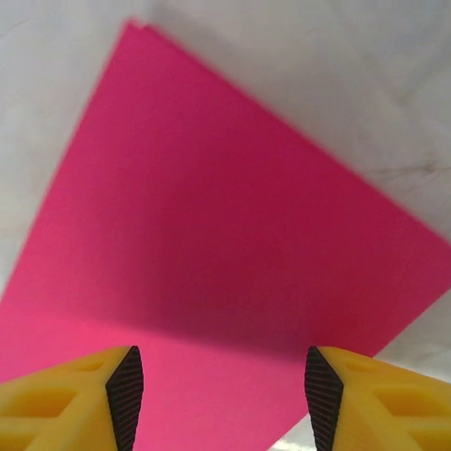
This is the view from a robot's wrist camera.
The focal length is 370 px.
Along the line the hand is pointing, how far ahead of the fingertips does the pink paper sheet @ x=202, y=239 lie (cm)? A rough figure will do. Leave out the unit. 2
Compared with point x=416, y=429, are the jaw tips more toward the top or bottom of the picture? top
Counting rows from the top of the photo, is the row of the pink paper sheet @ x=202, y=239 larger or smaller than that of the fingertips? smaller
